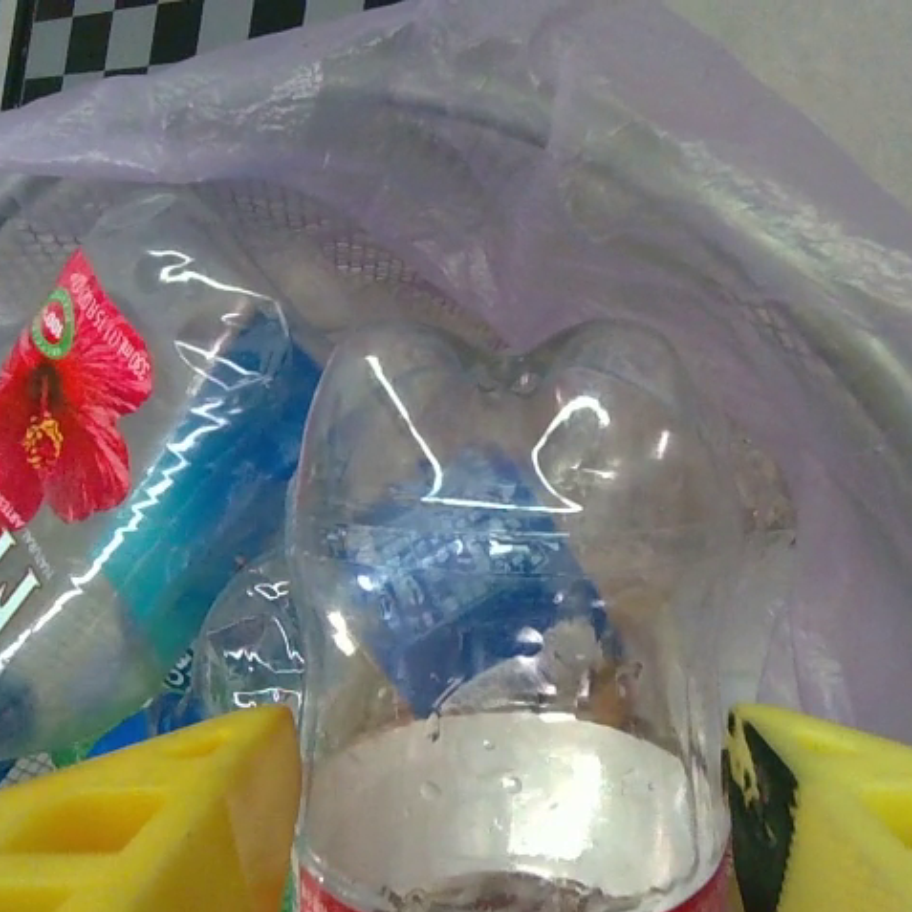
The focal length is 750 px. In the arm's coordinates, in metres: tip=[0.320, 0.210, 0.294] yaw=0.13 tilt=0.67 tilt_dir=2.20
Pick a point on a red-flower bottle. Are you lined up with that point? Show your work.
Red-flower bottle: at (69, 478)
Where the gripper would land if lowered straight down: (724, 597)
Gap right in the image: about -0.085 m
Gap up in the image: about 0.037 m
Image right, in the arm's axes = (cos(yaw), sin(yaw)) = (cos(0.13), sin(0.13)) = (0.992, 0.130)
Image up, in the arm's axes = (-sin(yaw), cos(yaw)) = (-0.130, 0.992)
Move = gap right * image right + gap up * image up = -0.085 * (0.992, 0.130) + 0.037 * (-0.130, 0.992) = (-0.089, 0.026) m
Target = tip + move = (0.320, 0.210) + (-0.089, 0.026) = (0.231, 0.236) m
Length of the move = sqrt((-0.089)^2 + 0.026^2) = 0.093 m
Lined up (within 0.02 m)? 0.093 >= 0.02, so no
